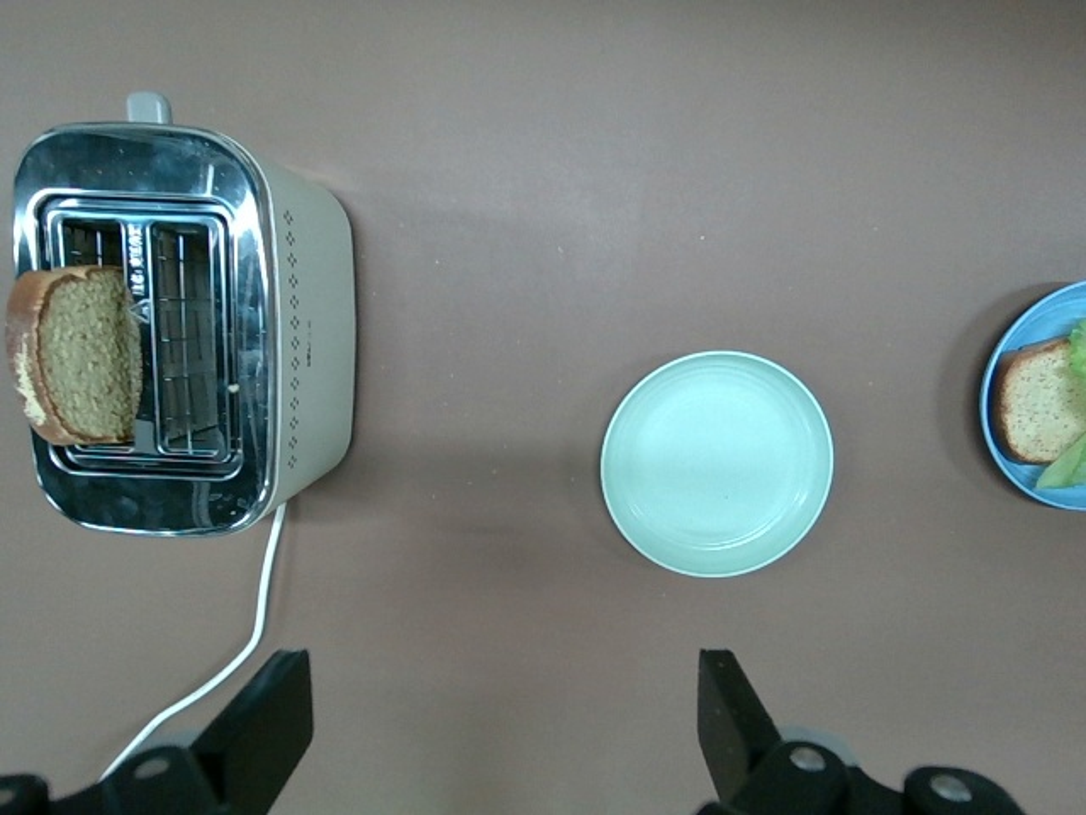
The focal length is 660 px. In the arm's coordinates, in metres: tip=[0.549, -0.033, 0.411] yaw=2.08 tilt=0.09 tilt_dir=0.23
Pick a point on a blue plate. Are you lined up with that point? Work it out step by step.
Blue plate: at (718, 445)
Spot straight below the gripper: (549, 400)
Gap right in the picture ~ 0.148 m
Gap up in the picture ~ -0.041 m
Picture right, in the arm's axes = (cos(yaw), sin(yaw)) = (cos(2.08), sin(2.08)) = (-0.487, 0.873)
Picture up, in the arm's axes = (-sin(yaw), cos(yaw)) = (-0.873, -0.487)
Move = gap right * picture right + gap up * picture up = 0.148 * (-0.487, 0.873) + (-0.041) * (-0.873, -0.487) = (-0.036, 0.149) m
Goal = tip + move = (0.549, -0.033) + (-0.036, 0.149) = (0.513, 0.116) m
Distance to move = sqrt((-0.036)**2 + 0.149**2) = 0.153 m
Lined up (within 0.02 m)? 0.153 >= 0.02, so no
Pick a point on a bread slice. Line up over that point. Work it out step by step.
Bread slice: at (73, 330)
Spot straight below the gripper: (549, 400)
Gap right in the picture ~ -0.262 m
Gap up in the picture ~ 0.078 m
Picture right, in the arm's axes = (cos(yaw), sin(yaw)) = (cos(2.08), sin(2.08)) = (-0.487, 0.873)
Picture up, in the arm's axes = (-sin(yaw), cos(yaw)) = (-0.873, -0.487)
Move = gap right * picture right + gap up * picture up = -0.262 * (-0.487, 0.873) + 0.078 * (-0.873, -0.487) = (0.060, -0.267) m
Goal = tip + move = (0.549, -0.033) + (0.060, -0.267) = (0.609, -0.300) m
Distance to move = sqrt(0.060**2 + (-0.267)**2) = 0.274 m
Lined up before moving (within 0.02 m)? 0.274 >= 0.02, so no
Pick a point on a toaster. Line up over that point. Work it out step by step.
Toaster: at (231, 250)
Spot straight below the gripper: (549, 400)
Gap right in the picture ~ -0.180 m
Gap up in the picture ~ 0.121 m
Picture right, in the arm's axes = (cos(yaw), sin(yaw)) = (cos(2.08), sin(2.08)) = (-0.487, 0.873)
Picture up, in the arm's axes = (-sin(yaw), cos(yaw)) = (-0.873, -0.487)
Move = gap right * picture right + gap up * picture up = -0.180 * (-0.487, 0.873) + 0.121 * (-0.873, -0.487) = (-0.018, -0.216) m
Goal = tip + move = (0.549, -0.033) + (-0.018, -0.216) = (0.531, -0.249) m
Distance to move = sqrt((-0.018)**2 + (-0.216)**2) = 0.217 m
Lined up before moving (within 0.02 m)? 0.217 >= 0.02, so no
